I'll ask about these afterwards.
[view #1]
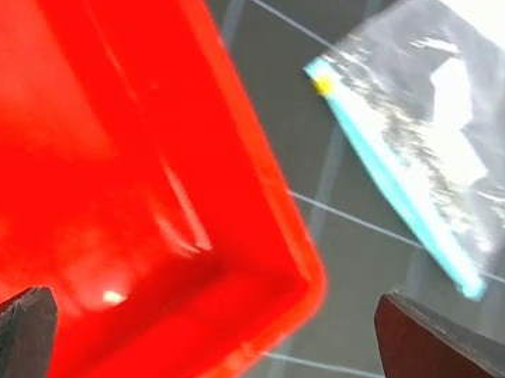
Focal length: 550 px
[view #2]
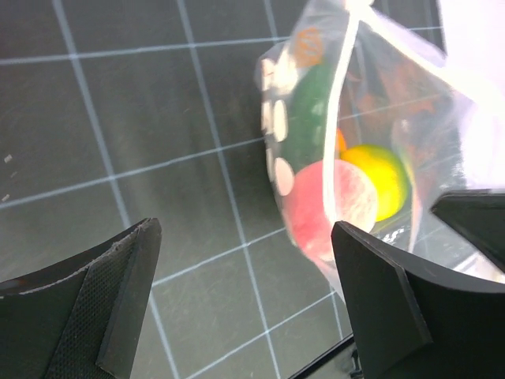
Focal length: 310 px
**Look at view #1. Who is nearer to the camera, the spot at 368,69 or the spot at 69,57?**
spot at 69,57

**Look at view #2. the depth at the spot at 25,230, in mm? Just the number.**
247

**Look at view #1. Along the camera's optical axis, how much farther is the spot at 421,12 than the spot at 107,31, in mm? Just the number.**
119

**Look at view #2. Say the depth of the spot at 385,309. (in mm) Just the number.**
93

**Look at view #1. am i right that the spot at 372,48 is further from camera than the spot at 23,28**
yes

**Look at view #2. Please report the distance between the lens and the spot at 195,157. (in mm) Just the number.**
315

